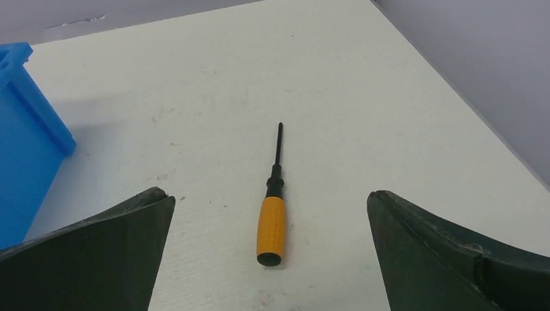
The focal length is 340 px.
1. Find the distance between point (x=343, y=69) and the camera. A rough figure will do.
16 inches
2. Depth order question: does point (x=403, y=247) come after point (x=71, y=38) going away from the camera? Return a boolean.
false
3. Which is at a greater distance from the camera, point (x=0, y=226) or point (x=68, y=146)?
point (x=68, y=146)
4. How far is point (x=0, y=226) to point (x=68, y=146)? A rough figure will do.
4 inches
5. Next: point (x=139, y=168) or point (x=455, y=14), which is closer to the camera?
point (x=139, y=168)
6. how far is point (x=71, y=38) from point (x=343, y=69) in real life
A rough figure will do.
16 inches
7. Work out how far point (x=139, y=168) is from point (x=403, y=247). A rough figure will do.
11 inches
